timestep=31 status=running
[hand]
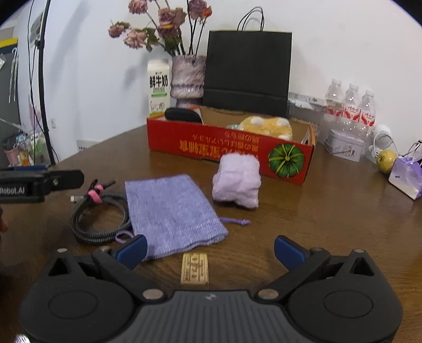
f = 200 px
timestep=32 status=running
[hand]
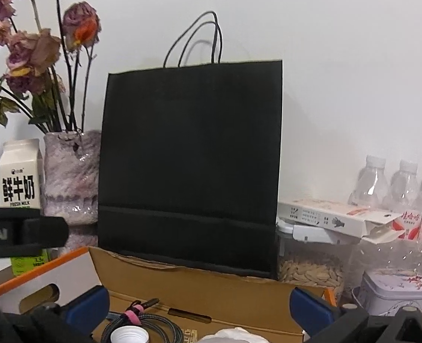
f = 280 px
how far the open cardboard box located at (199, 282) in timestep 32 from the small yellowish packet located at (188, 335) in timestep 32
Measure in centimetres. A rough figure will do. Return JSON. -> {"answer_cm": 7}
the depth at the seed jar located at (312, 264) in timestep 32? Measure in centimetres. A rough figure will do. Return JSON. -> {"answer_cm": 33}
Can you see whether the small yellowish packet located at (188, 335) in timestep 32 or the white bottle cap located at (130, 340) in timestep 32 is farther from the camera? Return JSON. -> {"answer": "small yellowish packet"}
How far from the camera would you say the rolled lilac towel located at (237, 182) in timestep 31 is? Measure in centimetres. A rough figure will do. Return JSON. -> {"answer_cm": 22}
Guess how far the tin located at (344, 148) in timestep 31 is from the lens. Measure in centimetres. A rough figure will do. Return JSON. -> {"answer_cm": 44}
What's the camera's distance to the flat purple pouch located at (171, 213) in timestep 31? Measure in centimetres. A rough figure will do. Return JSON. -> {"answer_cm": 22}
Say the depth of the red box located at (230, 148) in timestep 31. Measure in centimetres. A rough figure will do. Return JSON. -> {"answer_cm": 33}
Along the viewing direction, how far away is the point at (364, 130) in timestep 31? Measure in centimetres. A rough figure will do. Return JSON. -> {"answer_cm": 45}
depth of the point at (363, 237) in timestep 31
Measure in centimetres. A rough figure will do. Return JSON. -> {"answer_cm": 19}
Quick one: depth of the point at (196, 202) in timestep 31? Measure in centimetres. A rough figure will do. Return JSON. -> {"answer_cm": 23}
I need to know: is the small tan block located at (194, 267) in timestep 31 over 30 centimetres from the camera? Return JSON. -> {"answer": false}
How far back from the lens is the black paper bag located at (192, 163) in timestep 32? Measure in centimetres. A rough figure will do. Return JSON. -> {"answer_cm": 35}
